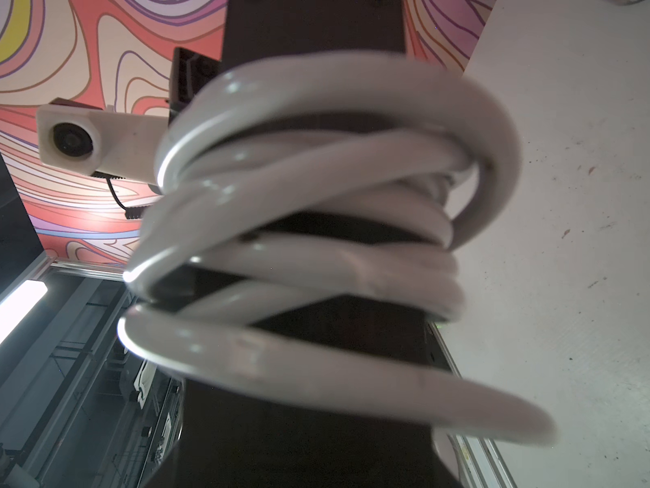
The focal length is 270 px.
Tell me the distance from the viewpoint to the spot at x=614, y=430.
I'd estimate 27 centimeters.
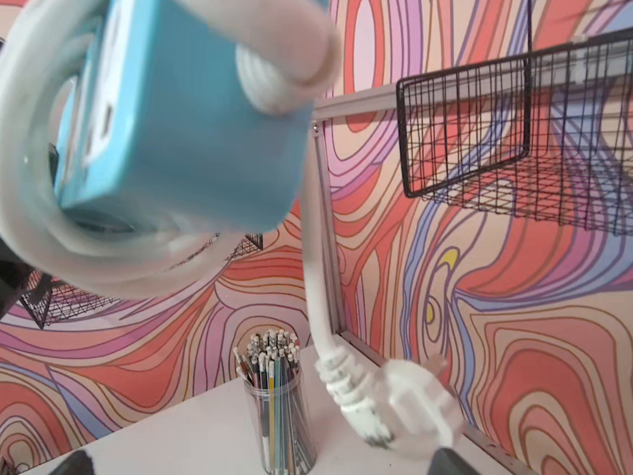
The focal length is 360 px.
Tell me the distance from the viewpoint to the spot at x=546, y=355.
I'd estimate 48 centimeters.
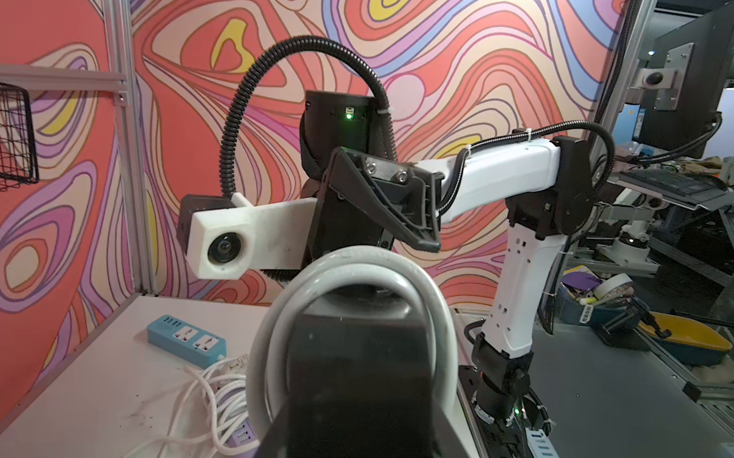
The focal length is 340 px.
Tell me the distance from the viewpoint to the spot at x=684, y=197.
I'd estimate 69 centimeters.
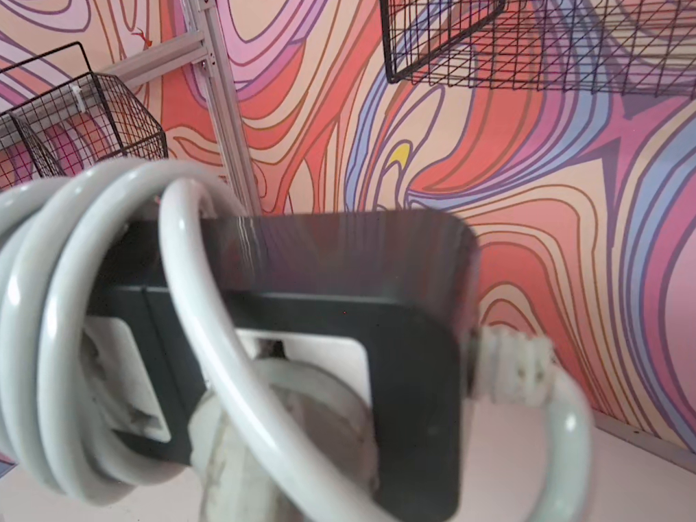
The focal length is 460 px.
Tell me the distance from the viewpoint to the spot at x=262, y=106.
I'd estimate 71 centimeters.
